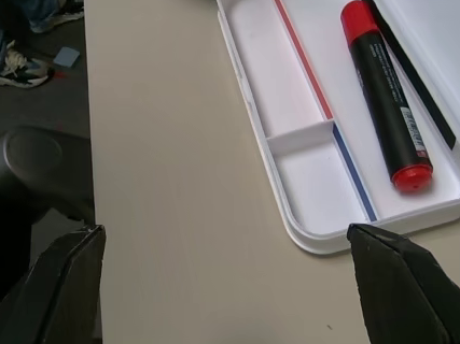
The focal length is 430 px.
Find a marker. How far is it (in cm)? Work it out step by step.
Location: (405, 152)
Edges: (368, 102), (401, 90)
Apparent size = √((401 - 368)² + (102 - 90)²) = 35 px
True size ≈ 1.6 cm
Depth = focal length · true size / apparent size = 430 · 1.6 / 35 = 19.7 cm
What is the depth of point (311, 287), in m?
0.191
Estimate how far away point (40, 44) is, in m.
1.489
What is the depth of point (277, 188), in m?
0.207
